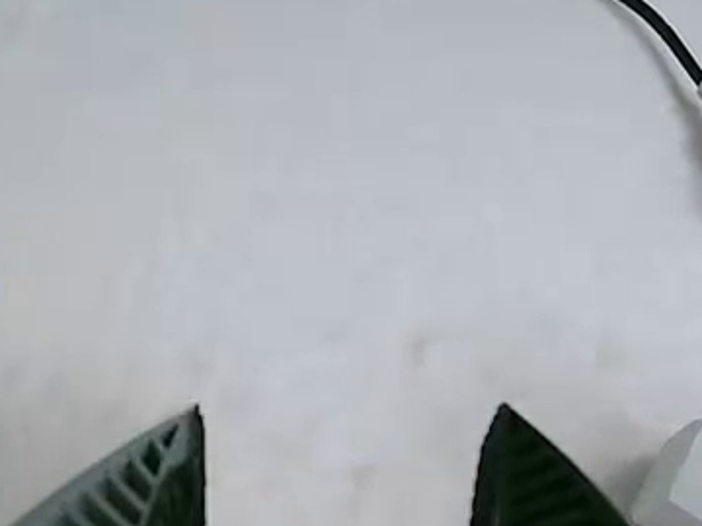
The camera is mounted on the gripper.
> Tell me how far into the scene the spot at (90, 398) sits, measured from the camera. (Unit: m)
Estimated at 0.223 m.
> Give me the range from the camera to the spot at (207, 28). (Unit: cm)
The spot at (207, 28) sits about 30.1 cm away.
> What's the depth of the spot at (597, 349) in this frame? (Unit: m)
Maybe 0.255 m.
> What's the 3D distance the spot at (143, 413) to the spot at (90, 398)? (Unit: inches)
approx 0.6 in
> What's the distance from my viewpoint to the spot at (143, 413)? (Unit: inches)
Somewhere near 8.8 in.
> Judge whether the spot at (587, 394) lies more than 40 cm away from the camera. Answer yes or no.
no
